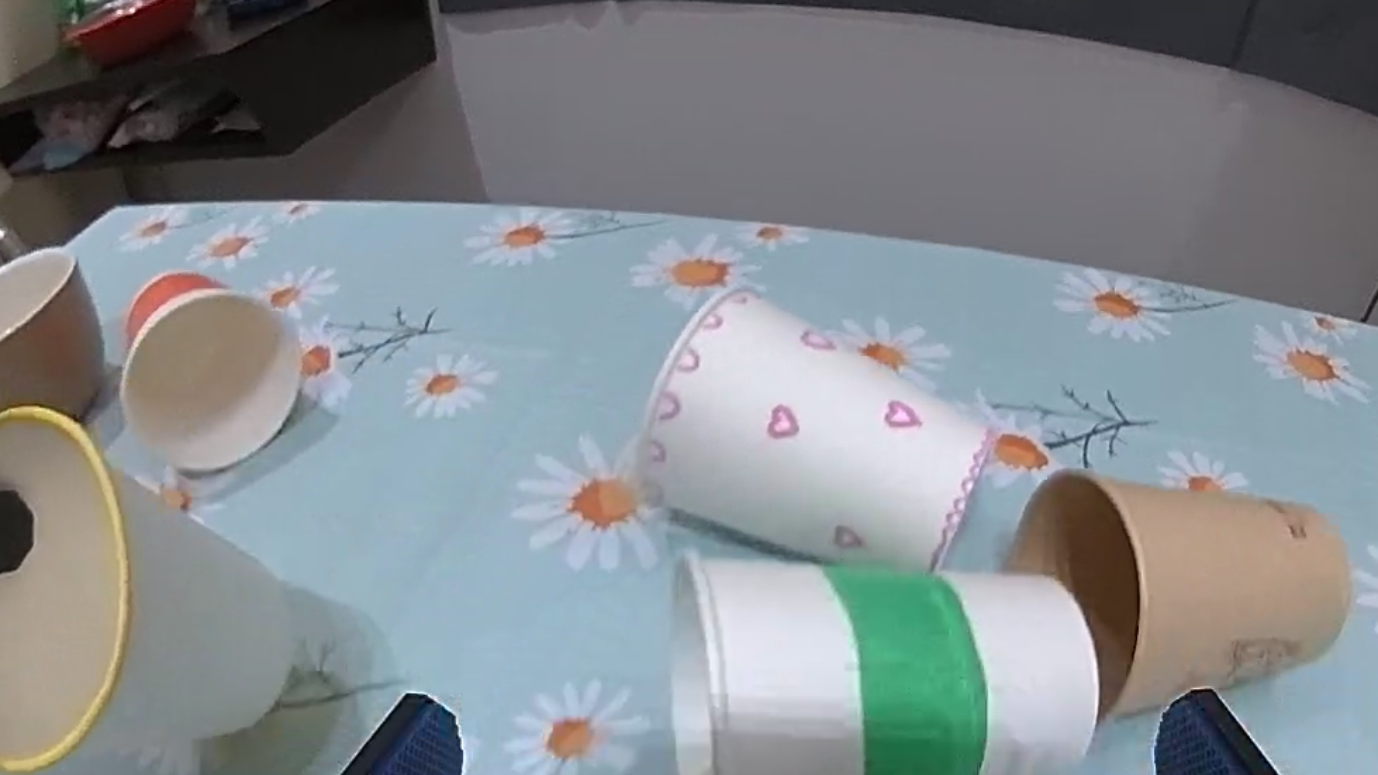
The depth of the heart-print cup at (787,440) relative to the yellow-rimmed white cup at (138,630), from the camera's perspective: farther.
versus the brown cup at (1194,587), the yellow-rimmed white cup at (138,630) in camera depth: closer
The brown cup at (1194,587), when compared with the heart-print cup at (787,440) in the photo, sits on the right.
To place the yellow-rimmed white cup at (138,630) at the brown cup at (1194,587), the robot would have to move it horizontally to the right in the image.
The way the brown cup at (1194,587) must go, vertically in the frame, to land at the heart-print cup at (787,440) is up.
Looking at the image, the heart-print cup at (787,440) is positioned relative to the yellow-rimmed white cup at (138,630) in this vertical direction: up.
